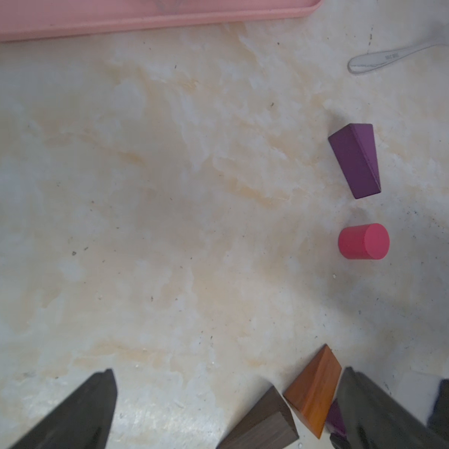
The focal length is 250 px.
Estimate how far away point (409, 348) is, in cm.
26.4
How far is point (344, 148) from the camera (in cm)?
23.2
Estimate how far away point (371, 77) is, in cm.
26.8
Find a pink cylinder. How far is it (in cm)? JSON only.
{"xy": [364, 240], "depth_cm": 21.4}
